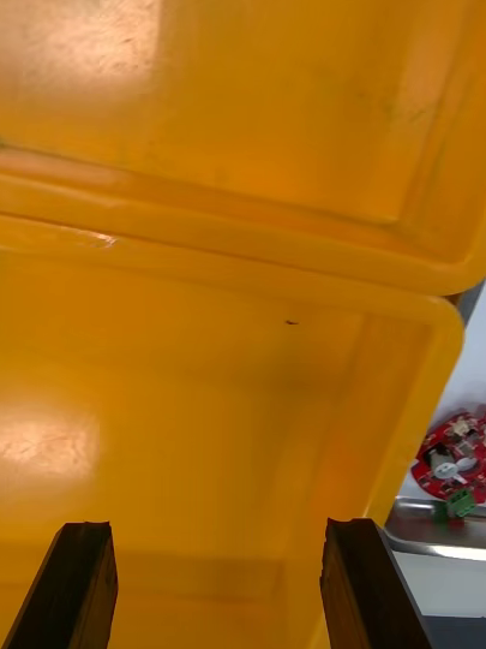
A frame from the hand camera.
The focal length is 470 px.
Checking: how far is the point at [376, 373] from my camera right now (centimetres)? 28.0
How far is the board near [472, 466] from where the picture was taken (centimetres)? 35.1
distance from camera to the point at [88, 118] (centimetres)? 23.1
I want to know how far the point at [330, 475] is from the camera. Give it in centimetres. 31.6
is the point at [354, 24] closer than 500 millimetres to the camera yes
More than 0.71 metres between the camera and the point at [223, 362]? no
